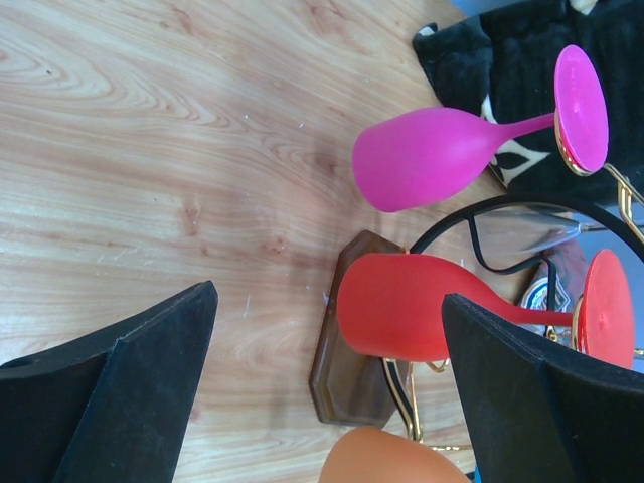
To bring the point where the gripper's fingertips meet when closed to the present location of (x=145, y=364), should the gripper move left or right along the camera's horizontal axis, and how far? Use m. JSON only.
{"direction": "left", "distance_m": 0.043}

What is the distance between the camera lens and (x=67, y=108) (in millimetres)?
297

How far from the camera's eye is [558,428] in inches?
2.82

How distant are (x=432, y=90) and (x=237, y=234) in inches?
14.67

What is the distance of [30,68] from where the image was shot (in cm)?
28.4

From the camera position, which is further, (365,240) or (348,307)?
(365,240)

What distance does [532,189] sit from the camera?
56.9 centimetres

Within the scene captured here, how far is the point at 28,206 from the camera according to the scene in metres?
0.279

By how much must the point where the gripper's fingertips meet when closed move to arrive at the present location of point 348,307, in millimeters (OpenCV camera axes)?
(16, 29, 151)

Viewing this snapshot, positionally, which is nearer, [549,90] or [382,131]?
[382,131]

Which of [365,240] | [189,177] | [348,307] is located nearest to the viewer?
[348,307]

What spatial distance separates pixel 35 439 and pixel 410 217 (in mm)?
489

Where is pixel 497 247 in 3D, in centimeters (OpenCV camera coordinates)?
(27.8, 0.3, 64.3)

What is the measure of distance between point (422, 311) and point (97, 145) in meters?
0.278

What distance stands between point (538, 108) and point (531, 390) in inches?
19.79

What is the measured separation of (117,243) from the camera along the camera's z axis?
0.312 m

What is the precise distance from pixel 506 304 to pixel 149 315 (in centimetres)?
21.1

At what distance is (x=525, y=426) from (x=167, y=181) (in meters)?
0.326

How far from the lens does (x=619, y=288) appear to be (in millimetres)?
210

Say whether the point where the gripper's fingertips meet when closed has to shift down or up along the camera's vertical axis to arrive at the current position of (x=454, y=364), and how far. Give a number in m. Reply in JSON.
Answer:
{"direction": "down", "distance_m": 0.022}

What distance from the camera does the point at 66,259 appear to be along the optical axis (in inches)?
11.46

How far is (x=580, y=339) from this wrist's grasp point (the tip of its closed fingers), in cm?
12.4

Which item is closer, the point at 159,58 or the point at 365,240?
the point at 159,58

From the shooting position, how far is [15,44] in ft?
0.919

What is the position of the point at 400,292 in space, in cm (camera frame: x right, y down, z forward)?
(5.1, 3.3, 27.5)

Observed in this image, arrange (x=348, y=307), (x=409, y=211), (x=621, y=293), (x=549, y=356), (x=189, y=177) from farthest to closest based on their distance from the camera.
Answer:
(x=409, y=211)
(x=189, y=177)
(x=348, y=307)
(x=621, y=293)
(x=549, y=356)

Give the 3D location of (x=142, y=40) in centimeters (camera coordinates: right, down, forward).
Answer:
(-15.9, -17.5, 33.2)
